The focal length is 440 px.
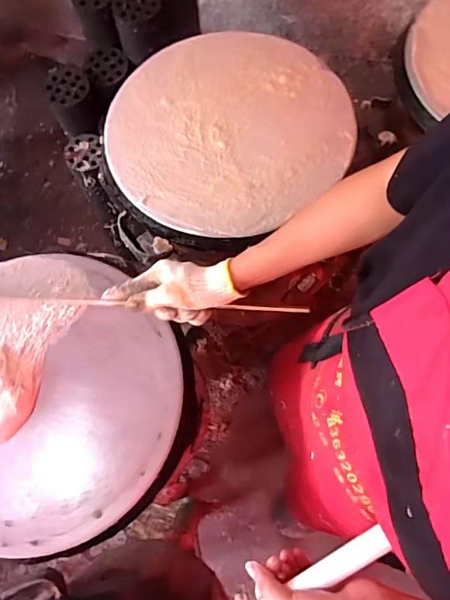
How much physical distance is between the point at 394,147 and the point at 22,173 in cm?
131.9

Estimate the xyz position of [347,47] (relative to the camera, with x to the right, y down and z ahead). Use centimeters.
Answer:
(39.1, -80.4, 141.5)

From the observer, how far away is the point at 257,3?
54.34 inches

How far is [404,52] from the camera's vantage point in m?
0.748

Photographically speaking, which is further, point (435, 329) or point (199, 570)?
point (199, 570)

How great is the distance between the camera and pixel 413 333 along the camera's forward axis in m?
0.298

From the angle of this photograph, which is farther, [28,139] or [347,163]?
[28,139]

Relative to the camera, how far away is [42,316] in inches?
23.58

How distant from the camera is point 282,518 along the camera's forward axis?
1275mm

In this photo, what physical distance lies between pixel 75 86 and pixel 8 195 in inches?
30.81

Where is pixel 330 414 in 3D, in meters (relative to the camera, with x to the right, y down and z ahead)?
(0.113, 0.122, 0.474)

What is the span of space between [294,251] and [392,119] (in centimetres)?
52.2

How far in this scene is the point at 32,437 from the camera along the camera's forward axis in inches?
22.14

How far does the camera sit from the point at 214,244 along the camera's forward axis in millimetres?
639

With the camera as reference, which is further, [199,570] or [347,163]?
[199,570]

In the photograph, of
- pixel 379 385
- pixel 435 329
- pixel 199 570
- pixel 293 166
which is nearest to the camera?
pixel 435 329

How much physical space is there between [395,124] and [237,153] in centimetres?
37.5

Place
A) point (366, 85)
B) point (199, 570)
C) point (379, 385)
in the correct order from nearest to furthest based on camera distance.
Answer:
point (379, 385) → point (199, 570) → point (366, 85)

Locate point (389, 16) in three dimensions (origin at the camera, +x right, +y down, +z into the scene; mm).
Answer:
(483, -835, 1310)

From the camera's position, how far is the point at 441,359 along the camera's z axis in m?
0.276

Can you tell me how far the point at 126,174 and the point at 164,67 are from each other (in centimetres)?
20.8

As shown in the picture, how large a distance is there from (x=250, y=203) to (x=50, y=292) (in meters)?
0.307

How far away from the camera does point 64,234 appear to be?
1.588 metres
